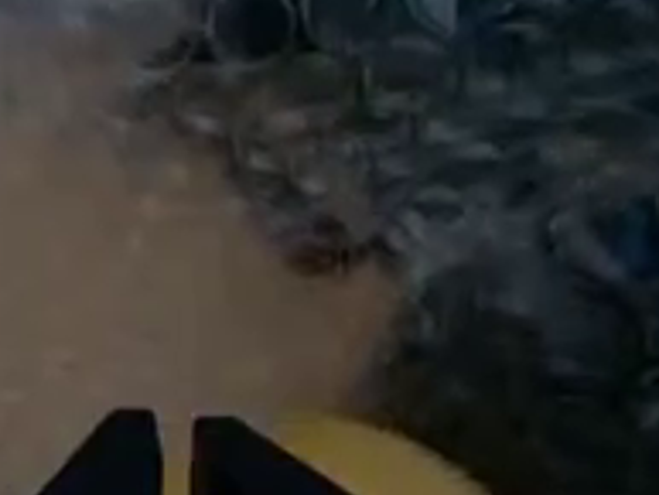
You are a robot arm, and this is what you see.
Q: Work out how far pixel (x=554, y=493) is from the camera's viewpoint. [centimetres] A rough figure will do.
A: ~15 cm.
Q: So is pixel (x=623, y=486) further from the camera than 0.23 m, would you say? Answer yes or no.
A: No.
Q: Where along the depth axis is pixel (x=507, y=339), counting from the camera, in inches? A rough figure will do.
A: ~6 in.
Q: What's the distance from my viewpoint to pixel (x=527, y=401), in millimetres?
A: ~150 mm.
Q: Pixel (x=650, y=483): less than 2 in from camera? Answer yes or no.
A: No.
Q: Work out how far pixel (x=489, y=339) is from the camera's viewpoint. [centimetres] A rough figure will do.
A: ~15 cm.
